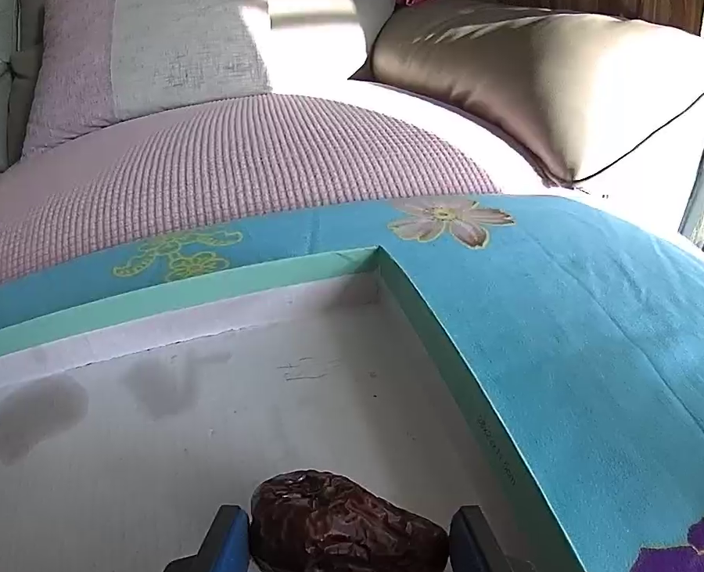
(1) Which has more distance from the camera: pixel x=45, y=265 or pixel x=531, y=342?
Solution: Pixel x=45, y=265
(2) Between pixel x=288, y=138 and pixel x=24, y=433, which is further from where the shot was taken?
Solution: Pixel x=288, y=138
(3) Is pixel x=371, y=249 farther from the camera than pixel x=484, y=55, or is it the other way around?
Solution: Pixel x=484, y=55
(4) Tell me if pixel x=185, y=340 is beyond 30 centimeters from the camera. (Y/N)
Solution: N
